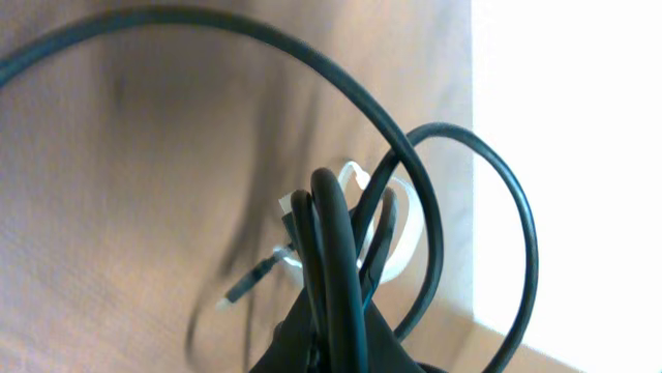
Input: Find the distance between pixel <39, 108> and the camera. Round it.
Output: Roughly 5 inches
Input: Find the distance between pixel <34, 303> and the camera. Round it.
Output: Roughly 5 inches
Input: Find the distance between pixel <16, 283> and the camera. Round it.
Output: Roughly 5 inches
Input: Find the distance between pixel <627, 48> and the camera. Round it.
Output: Roughly 14 inches
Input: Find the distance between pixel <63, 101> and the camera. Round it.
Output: Roughly 5 inches
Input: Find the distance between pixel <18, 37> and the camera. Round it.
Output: Roughly 4 inches
